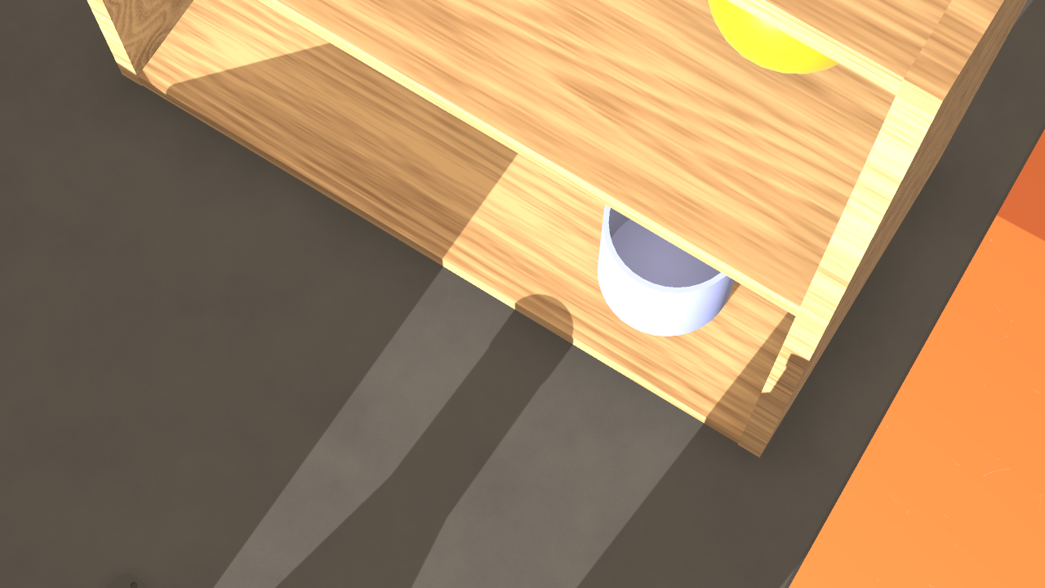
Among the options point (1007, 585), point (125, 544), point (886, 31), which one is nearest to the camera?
point (886, 31)

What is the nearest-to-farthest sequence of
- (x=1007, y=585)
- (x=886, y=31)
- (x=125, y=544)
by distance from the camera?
(x=886, y=31) → (x=125, y=544) → (x=1007, y=585)

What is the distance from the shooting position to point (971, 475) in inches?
79.87

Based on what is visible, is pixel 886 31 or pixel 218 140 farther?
pixel 218 140

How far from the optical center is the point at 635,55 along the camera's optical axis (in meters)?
0.89

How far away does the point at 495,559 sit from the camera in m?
1.09

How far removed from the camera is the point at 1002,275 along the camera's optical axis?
209.0cm

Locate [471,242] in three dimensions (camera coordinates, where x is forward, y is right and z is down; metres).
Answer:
(1.126, -0.028, -0.028)

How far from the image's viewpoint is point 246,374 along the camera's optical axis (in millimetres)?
1118

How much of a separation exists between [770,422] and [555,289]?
0.15 metres

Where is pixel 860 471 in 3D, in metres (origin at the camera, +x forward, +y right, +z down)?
(2.030, 0.337, 0.177)

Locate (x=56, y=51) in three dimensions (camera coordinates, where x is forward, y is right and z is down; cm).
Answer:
(117.5, -26.8, -13.9)

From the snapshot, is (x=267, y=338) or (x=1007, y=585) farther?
(x=1007, y=585)

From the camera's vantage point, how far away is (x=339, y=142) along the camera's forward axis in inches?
45.02

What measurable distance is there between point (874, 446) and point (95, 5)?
1.16 metres

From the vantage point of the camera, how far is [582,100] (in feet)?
2.91

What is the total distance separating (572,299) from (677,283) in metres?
0.06

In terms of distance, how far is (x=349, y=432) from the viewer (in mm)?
1109

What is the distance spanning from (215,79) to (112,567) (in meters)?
0.28

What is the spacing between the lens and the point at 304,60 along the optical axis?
1158 mm

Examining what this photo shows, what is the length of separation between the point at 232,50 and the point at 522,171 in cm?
18.0

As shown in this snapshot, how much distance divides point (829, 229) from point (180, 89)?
0.44 m
